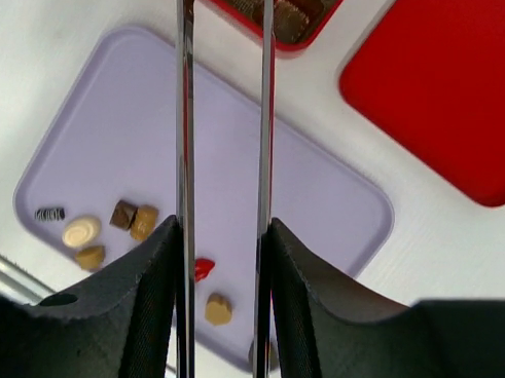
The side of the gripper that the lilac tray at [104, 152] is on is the left.
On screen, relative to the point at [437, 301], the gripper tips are higher.
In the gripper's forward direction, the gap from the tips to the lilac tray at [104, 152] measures 174 millimeters.
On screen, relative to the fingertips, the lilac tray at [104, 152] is higher.
